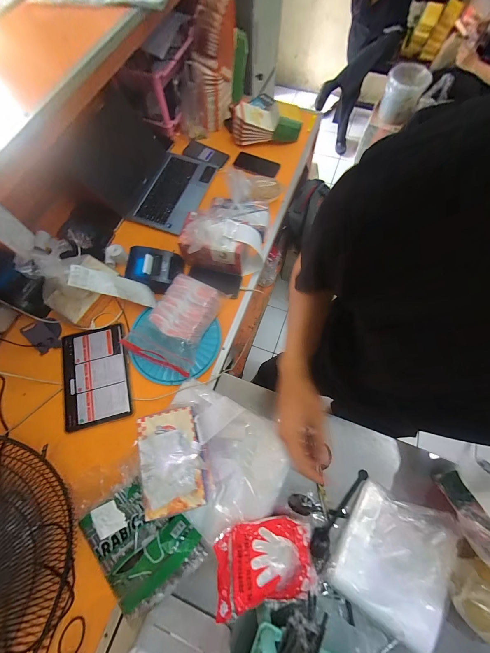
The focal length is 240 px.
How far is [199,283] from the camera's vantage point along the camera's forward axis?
63.2cm

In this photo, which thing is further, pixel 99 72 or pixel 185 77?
pixel 185 77

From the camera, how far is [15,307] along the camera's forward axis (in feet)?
2.17

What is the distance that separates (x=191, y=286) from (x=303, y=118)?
76.6 cm

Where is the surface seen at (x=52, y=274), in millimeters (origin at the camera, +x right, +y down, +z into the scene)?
(-437, -117, 542)

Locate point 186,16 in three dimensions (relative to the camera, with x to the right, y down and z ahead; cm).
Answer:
(-17.9, -94.9, 73.3)

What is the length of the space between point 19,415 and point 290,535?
27.82 inches

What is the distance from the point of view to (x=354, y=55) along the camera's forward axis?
1526 millimetres

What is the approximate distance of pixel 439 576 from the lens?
47.1cm

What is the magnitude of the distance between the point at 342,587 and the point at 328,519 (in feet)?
0.35

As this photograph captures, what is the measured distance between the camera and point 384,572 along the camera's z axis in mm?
468

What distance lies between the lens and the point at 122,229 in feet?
2.60

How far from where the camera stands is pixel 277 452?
0.54 m

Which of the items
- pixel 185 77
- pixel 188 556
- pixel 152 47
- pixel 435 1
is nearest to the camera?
pixel 188 556

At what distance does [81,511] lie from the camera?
1.694 feet

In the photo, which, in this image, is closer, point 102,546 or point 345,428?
point 102,546

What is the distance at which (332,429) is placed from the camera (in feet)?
1.96

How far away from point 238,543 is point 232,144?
1192 mm

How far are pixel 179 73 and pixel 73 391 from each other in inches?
41.13

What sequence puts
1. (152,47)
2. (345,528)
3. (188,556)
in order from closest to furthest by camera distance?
1. (188,556)
2. (345,528)
3. (152,47)

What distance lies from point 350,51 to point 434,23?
0.47m

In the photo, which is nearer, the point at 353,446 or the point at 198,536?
the point at 198,536

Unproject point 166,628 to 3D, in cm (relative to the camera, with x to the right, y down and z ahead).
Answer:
(-13.9, 53.1, 42.1)
